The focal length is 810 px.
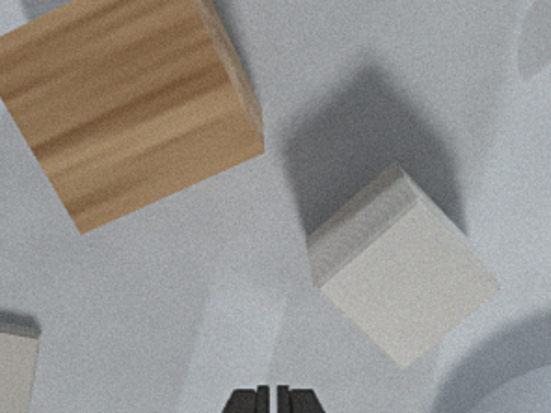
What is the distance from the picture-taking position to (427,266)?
215 millimetres

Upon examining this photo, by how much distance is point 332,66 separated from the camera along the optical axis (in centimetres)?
23.3

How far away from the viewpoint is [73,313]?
25.7 centimetres

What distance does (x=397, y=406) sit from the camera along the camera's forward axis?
27.2cm

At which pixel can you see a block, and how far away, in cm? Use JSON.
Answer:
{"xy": [129, 92], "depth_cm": 18.5}

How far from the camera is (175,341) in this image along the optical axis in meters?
0.261
